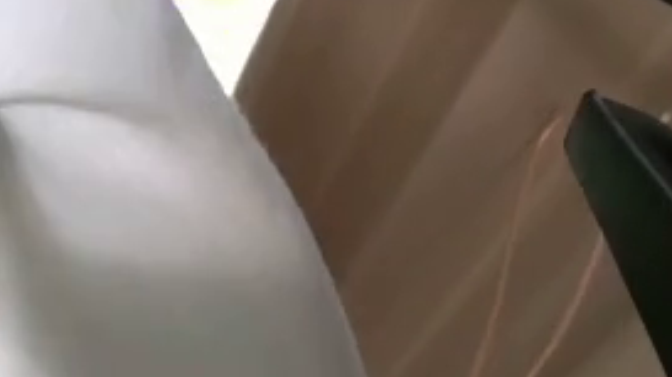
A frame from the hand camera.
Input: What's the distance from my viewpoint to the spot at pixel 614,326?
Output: Approximately 717 millimetres
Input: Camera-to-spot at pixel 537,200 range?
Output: Approximately 710 millimetres
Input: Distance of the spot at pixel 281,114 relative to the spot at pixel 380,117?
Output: Approximately 105 millimetres
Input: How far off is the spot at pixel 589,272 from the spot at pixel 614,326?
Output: Approximately 52 millimetres
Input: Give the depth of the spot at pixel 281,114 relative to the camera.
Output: Approximately 792 millimetres
